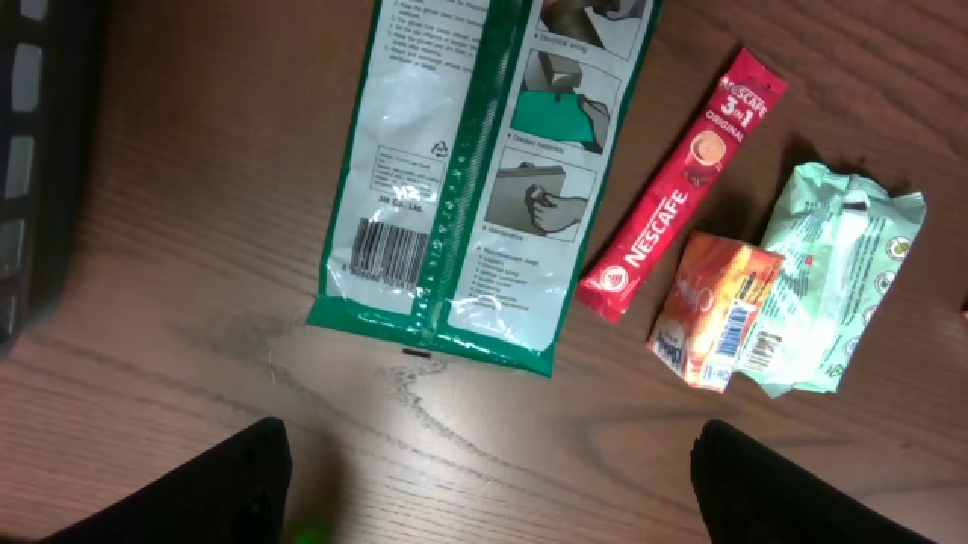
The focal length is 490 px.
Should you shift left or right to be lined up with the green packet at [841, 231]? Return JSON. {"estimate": "right"}
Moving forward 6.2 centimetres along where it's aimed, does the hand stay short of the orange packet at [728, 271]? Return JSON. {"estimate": true}
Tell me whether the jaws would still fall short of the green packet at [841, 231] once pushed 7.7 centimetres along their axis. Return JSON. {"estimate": true}
